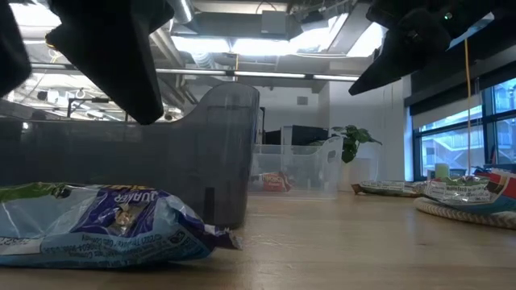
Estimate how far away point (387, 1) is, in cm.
33.4
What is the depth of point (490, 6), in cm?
31.9
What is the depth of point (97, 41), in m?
0.12
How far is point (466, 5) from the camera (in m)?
0.32
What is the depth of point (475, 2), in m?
0.31
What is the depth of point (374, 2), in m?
0.34
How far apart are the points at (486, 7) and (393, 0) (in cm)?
11.0
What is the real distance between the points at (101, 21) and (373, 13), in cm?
36.2
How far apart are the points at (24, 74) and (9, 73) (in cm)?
0.3
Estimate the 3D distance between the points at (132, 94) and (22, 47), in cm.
5.7
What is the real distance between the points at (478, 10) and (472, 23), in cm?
1.5
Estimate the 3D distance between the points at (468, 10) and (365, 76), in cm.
13.5
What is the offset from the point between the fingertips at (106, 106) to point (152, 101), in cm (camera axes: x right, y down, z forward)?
0.4, -0.7, 2.8
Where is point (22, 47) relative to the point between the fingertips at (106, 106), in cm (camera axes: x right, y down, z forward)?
-0.3, -0.9, -2.8
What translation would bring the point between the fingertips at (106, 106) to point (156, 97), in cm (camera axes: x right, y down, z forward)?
0.5, -0.8, 2.8
